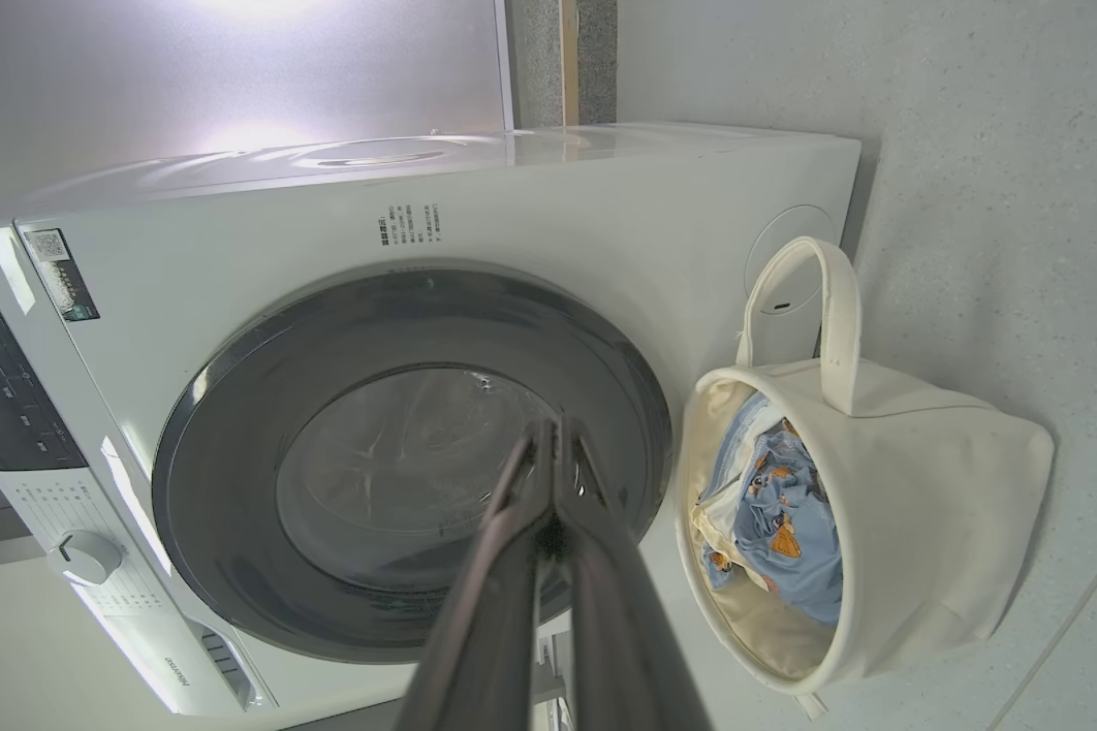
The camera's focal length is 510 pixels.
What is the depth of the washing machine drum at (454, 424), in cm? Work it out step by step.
True size ≈ 45.2 cm
Opposite edges: (182, 574), (621, 334)
Apparent size = √((621 - 182)² + (574 - 334)²) = 500 px
Distance from the camera = focal length · true size / apparent size = 510 · 45.2 / 500 = 46.1 cm
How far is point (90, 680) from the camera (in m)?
1.117
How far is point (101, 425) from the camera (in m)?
0.404
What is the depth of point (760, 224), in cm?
48.3
